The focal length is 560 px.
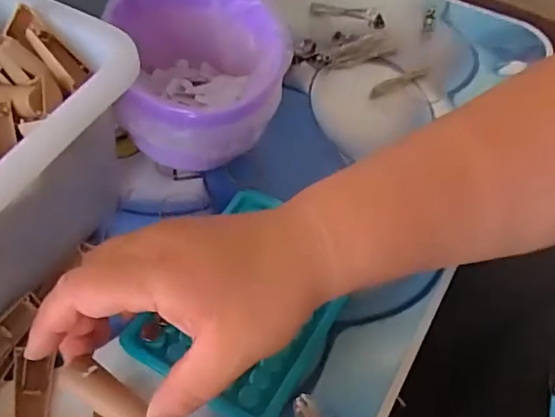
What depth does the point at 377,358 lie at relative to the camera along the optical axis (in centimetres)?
31.8

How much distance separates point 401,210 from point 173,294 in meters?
0.115

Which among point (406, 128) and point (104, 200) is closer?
point (104, 200)

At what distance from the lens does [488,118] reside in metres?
0.295

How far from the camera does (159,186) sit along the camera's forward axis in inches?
15.48

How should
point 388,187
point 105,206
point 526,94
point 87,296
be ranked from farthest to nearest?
point 105,206 → point 526,94 → point 388,187 → point 87,296

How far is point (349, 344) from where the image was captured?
0.326m

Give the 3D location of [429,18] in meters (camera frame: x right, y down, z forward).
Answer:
(0.130, -0.160, 0.500)

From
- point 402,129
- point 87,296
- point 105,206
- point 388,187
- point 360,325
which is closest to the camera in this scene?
point 87,296

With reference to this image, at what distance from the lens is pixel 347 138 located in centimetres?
43.4

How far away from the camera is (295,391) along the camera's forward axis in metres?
0.300

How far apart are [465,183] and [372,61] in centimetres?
23.9

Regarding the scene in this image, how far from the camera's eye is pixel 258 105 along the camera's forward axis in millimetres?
342

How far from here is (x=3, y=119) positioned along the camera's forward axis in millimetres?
290

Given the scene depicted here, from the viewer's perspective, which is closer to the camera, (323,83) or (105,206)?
(105,206)

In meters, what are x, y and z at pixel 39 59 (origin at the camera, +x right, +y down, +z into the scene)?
(-0.129, -0.080, 0.309)

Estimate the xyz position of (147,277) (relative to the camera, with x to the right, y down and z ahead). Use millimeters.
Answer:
(-55, 29, 229)

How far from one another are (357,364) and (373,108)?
223 millimetres

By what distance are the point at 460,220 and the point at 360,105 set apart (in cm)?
20.2

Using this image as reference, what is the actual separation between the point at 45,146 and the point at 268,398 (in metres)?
0.170

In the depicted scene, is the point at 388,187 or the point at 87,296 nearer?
the point at 87,296

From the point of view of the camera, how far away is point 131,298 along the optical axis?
0.230 m

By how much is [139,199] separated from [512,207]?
0.237m
